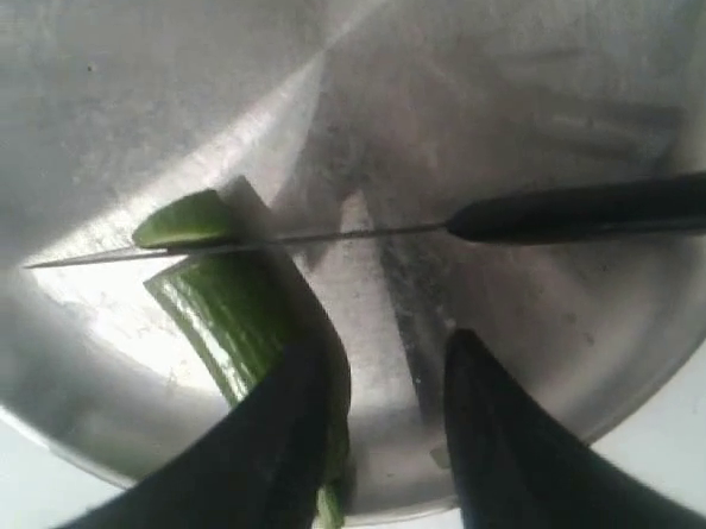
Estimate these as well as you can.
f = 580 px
Q1. Vertically, in the gripper's view, how far is the steel plate near (523,90) from the jaws' center line (millimeters)? Roughly is fine.
A1. 47 up

Q2. Is the green vegetable near (227,316) within a radius of 50 mm around the gripper fingertips?
A2. yes

Q3. how far ahead of the gripper tips is the steel plate near (523,90) along its axis
(in millimeters) Roughly is fine.
A3. 68

Q4. Lateral offset, tool tip to the steel plate near (523,90) (millimeters)? Roughly is fine.
A4. 39 right

